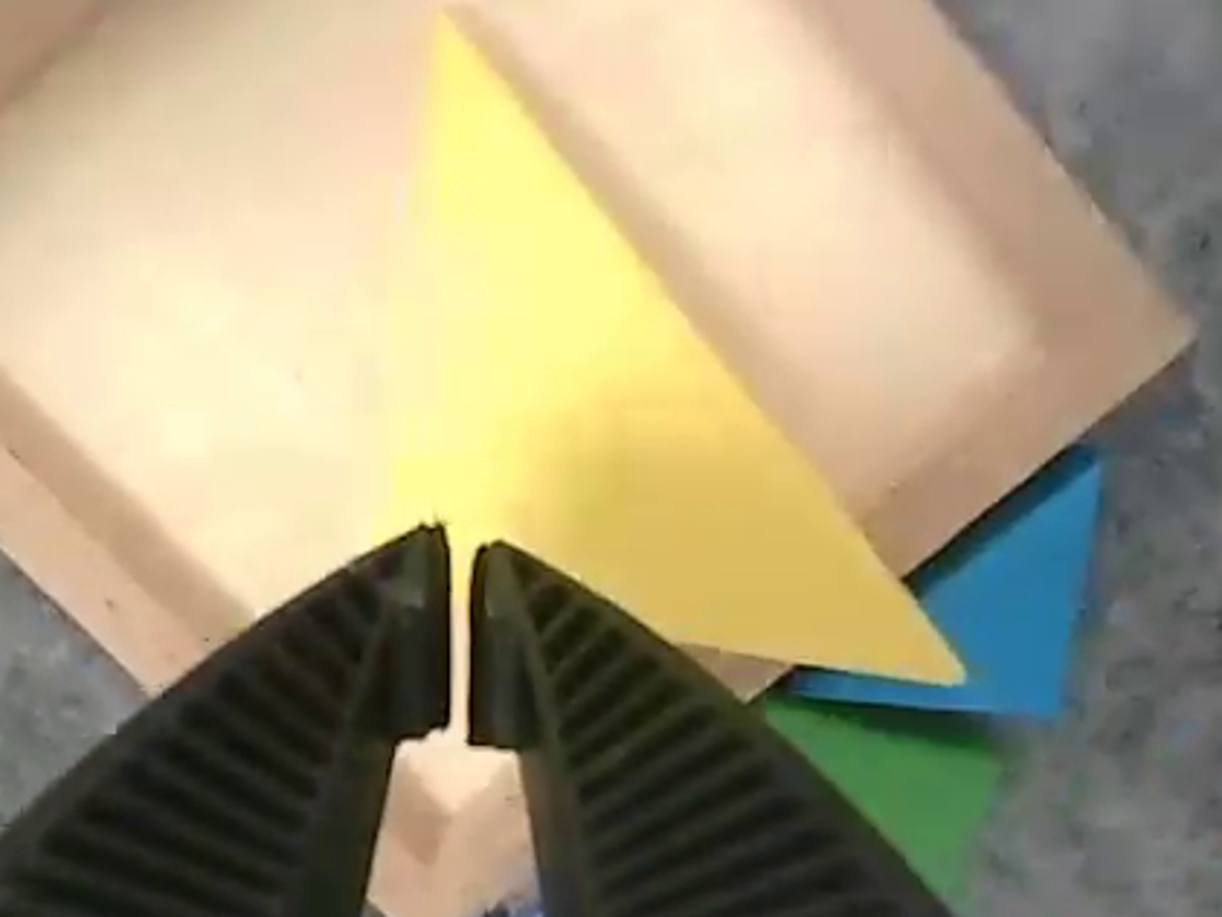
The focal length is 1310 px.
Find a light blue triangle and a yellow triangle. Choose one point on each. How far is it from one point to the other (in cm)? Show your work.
Light blue triangle: at (1008, 587), depth ≈ 16.0 cm
Yellow triangle: at (570, 422), depth ≈ 15.8 cm
Offset across the image ≈ 5.7 cm
Depth offset = 16.0 - 15.8 = 0.2 cm
Distance = √(offset across the image² + depth offset²) = √(5.7² + 0.2²) = 5.7 cm
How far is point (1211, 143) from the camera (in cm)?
15.8
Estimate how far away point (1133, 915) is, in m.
0.178
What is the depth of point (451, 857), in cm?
16.4
